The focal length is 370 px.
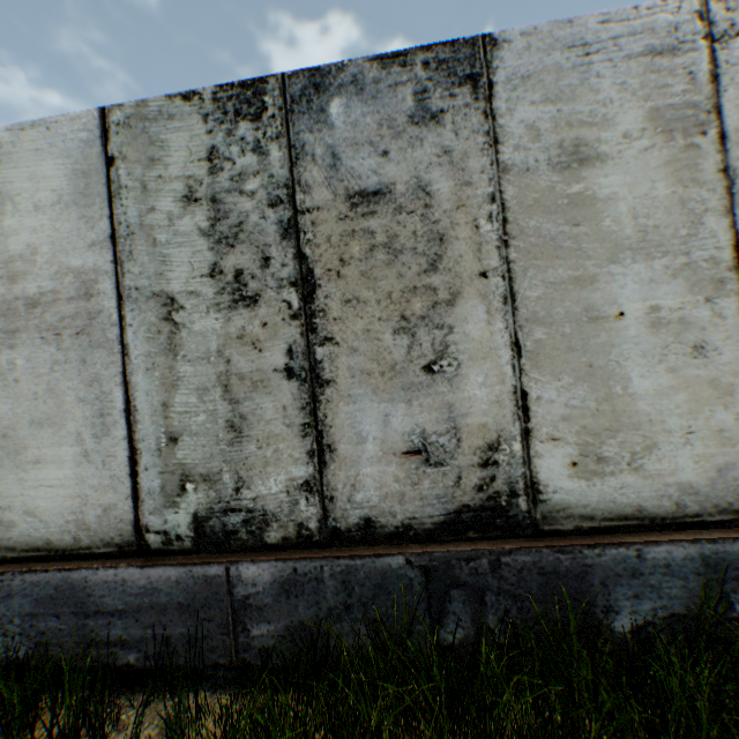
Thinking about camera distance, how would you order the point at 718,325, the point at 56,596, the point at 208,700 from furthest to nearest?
the point at 56,596
the point at 208,700
the point at 718,325

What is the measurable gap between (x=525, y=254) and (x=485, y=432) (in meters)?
1.06

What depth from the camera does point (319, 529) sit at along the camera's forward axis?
226 cm

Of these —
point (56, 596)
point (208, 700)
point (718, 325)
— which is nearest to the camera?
point (718, 325)

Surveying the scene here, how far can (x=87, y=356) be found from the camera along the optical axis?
244 centimetres

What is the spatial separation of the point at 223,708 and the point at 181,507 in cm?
118

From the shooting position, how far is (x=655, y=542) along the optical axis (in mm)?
2021

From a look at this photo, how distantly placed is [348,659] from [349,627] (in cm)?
55

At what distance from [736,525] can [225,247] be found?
3354 millimetres

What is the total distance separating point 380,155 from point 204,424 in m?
1.99

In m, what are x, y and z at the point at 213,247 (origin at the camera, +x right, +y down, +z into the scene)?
(-1.00, -0.78, 2.36)

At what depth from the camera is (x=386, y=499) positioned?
222 centimetres

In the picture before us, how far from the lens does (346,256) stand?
7.43 ft

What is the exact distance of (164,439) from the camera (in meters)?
2.38

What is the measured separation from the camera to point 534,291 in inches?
84.4

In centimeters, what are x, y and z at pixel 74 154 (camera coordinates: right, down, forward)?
(-197, -144, 247)

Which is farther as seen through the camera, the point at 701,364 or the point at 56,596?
the point at 56,596

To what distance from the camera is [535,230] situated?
215 cm

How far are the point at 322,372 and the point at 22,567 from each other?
240 cm

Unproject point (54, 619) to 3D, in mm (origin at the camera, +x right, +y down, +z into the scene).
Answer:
(-2044, 1624, 2400)

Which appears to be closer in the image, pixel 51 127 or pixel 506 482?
pixel 506 482

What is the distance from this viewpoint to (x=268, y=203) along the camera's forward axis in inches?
91.4

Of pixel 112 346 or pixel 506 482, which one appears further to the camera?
pixel 112 346
